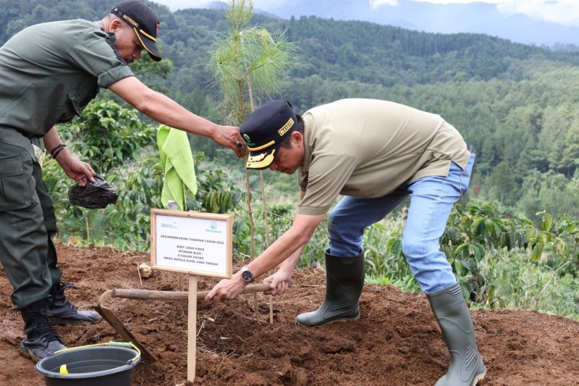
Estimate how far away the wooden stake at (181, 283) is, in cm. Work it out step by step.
Endpoints: (181, 273), (181, 290)
True span ≈ 9.5 cm
Span in pixels = 290 − 273 = 17 px
Focal length ≈ 610 px
Depth = focal length × true span / span in pixels = 610 × 9.5 / 17 = 340.9 cm
